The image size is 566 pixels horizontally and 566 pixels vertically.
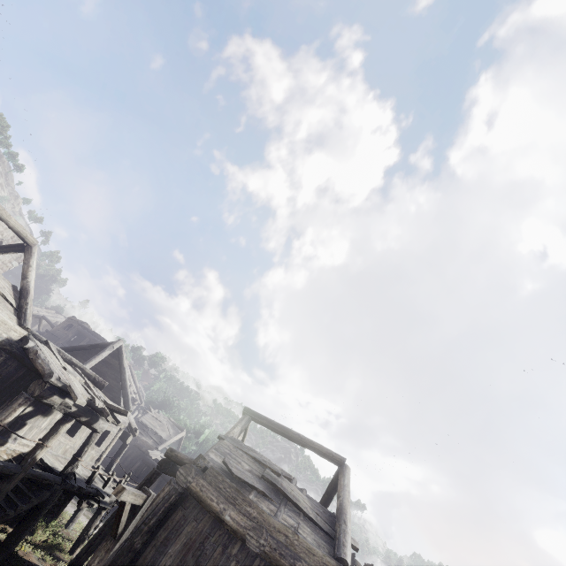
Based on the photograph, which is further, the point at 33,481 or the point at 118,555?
the point at 33,481

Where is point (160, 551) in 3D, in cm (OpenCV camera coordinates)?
(-307, 672, 709)

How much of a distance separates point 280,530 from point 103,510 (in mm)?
12578

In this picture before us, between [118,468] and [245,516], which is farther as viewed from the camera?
[118,468]

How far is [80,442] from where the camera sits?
14.6 meters

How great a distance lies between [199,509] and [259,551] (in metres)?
1.87

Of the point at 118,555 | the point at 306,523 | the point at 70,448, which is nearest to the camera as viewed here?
the point at 118,555

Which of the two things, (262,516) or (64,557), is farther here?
(64,557)

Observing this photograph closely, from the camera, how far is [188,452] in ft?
135

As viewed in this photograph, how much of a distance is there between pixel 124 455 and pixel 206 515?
25227 mm

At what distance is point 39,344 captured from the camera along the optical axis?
35.1 feet

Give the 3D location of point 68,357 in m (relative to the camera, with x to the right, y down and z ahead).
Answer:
(-10.22, 3.56, 13.49)

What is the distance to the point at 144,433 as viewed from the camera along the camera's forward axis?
2888cm

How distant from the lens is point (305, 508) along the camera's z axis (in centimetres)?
862

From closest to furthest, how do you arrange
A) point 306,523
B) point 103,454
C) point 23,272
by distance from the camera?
point 306,523 → point 23,272 → point 103,454

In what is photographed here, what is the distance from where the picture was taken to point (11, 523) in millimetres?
12430

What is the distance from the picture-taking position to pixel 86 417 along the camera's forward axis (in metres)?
11.3

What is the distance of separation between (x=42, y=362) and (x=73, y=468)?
525 cm

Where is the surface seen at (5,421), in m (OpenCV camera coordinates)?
(-8.43, 4.21, 8.60)

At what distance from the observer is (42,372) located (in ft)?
31.3

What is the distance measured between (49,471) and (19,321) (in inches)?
256

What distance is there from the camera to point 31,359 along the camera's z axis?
993cm

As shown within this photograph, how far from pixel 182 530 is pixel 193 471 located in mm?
1270
